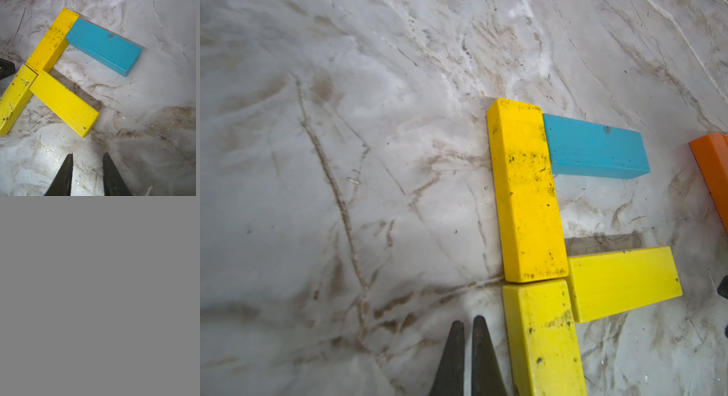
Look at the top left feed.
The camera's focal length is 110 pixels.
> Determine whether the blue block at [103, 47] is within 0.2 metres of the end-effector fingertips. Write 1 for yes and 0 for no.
1
